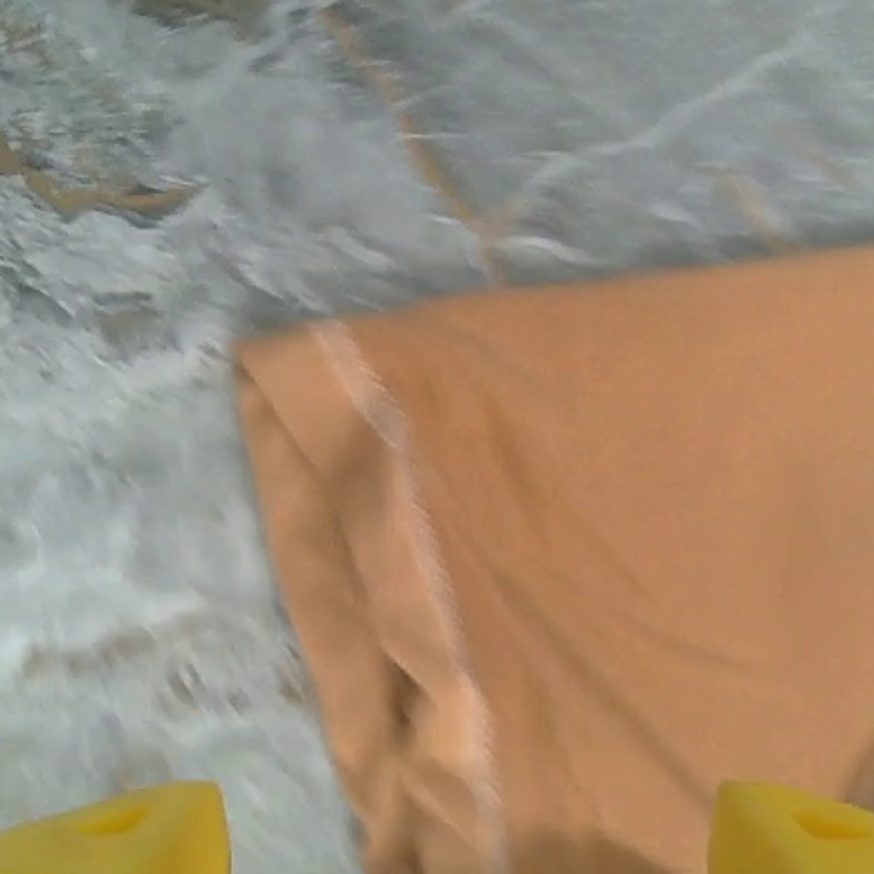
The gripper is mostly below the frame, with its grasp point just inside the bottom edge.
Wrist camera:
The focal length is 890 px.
the cloth at 627,544 separation from fingertips: 10cm
